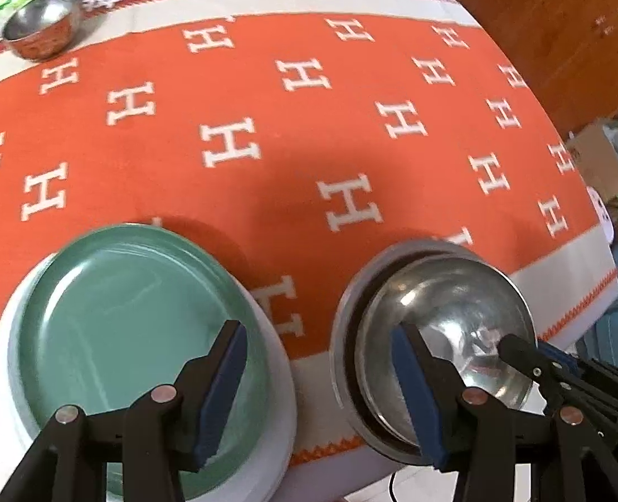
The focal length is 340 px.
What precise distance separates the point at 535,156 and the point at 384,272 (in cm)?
31.7

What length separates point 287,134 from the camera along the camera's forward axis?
11.37 inches

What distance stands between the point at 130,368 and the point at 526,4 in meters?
2.107

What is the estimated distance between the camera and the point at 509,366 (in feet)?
0.634

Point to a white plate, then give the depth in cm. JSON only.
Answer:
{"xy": [273, 467], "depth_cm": 18.9}

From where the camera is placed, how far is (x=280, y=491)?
0.199m

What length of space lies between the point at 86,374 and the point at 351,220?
0.748ft

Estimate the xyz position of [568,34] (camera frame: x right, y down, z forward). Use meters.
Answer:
(1.265, -1.051, 1.057)

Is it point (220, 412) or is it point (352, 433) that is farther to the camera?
point (352, 433)

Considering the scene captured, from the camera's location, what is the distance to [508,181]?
1.087 feet

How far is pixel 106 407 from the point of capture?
175 millimetres

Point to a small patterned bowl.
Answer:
(43, 24)

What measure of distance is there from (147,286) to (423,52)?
16.44 inches

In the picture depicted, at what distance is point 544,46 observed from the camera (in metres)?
1.214

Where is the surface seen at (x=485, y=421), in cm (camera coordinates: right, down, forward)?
(4.3, 4.2, 6.8)

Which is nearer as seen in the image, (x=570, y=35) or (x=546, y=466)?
(x=546, y=466)

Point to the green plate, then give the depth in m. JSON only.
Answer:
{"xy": [133, 310], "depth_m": 0.194}

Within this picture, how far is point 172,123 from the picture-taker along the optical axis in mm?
269

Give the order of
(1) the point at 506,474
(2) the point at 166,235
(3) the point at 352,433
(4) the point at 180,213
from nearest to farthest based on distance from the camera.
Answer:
1. (1) the point at 506,474
2. (2) the point at 166,235
3. (3) the point at 352,433
4. (4) the point at 180,213

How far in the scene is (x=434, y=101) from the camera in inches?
13.59

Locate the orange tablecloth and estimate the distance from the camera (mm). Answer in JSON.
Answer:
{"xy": [260, 87], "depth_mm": 301}
